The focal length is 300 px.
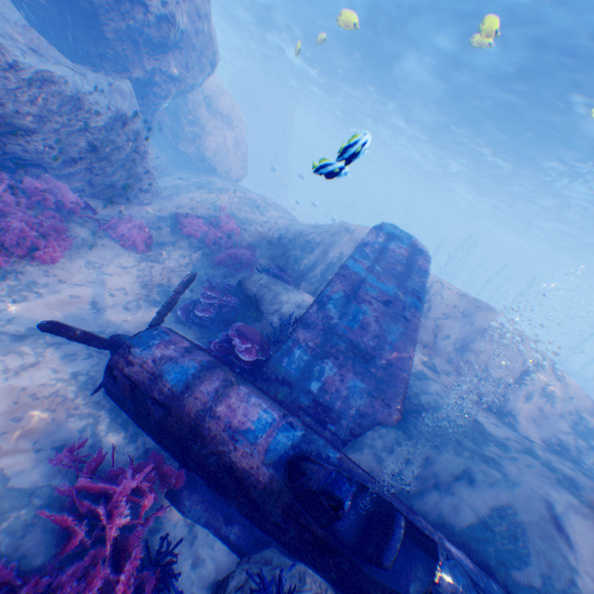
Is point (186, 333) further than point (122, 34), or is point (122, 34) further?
point (122, 34)

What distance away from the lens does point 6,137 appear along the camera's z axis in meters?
6.54

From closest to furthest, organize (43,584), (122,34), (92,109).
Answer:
1. (43,584)
2. (92,109)
3. (122,34)

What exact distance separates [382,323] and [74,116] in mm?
9052

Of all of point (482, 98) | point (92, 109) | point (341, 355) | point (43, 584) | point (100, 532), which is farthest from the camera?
point (482, 98)

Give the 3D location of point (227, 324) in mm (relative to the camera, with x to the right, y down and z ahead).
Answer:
(-1845, 731, 7926)

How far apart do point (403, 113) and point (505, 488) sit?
96.4ft

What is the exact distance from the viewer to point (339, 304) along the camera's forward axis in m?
6.59

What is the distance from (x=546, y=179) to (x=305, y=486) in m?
29.7

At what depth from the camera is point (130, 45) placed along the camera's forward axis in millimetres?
8875

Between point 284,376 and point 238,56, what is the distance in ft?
146

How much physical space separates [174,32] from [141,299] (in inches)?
337

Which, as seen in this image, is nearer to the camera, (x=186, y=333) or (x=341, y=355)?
(x=341, y=355)

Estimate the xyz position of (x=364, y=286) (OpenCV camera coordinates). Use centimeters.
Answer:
(158, -25, 697)

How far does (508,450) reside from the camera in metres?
4.67

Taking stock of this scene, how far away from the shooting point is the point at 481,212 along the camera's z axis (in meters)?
45.4

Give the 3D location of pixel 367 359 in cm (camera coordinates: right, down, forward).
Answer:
(141, 126, 598)

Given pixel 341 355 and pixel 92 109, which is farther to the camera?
pixel 92 109

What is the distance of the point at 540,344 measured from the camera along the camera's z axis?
4969cm

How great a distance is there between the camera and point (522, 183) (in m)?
26.3

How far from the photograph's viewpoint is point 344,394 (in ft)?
18.1

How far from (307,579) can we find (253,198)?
14.2 m

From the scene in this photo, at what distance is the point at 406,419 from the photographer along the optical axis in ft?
18.1
